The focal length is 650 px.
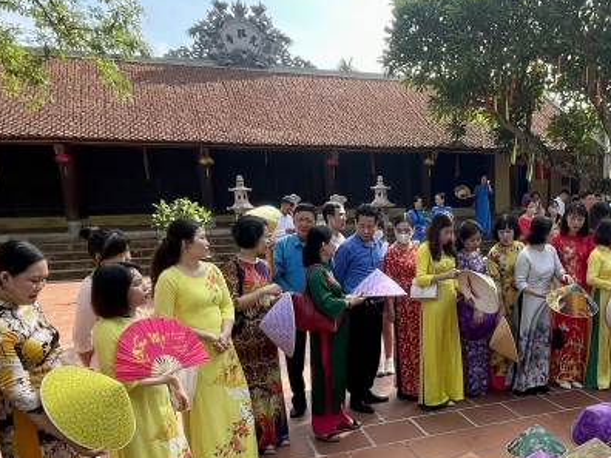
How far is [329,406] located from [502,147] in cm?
1480

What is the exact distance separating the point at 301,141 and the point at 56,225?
6.44m

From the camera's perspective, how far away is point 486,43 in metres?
14.4

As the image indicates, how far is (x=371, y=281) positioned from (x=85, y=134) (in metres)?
13.6

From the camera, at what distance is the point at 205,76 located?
69.5 feet

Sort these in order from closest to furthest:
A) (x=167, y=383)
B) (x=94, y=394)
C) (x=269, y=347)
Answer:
1. (x=94, y=394)
2. (x=167, y=383)
3. (x=269, y=347)

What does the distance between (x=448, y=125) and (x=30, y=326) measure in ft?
58.1

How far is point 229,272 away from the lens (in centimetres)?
446

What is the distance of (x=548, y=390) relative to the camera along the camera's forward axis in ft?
17.1

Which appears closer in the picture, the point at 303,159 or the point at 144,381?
the point at 144,381

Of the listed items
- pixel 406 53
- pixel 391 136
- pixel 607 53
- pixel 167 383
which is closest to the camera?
pixel 167 383

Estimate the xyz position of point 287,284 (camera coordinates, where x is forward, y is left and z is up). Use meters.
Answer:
(4.99, 0.10, -0.43)

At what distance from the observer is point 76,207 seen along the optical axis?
60.3 ft

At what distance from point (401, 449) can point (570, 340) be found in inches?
77.7

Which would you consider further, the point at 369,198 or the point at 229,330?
the point at 369,198

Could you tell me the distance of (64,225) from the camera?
730 inches

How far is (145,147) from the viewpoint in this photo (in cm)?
1787

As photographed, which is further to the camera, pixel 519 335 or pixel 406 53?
pixel 406 53

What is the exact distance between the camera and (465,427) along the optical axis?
4.55 m

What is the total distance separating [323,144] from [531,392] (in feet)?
42.9

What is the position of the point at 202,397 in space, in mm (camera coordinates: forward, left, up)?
(3861, 560, -972)

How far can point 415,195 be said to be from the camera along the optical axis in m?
19.7

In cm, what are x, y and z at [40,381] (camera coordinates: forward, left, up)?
(284, 100, -63)
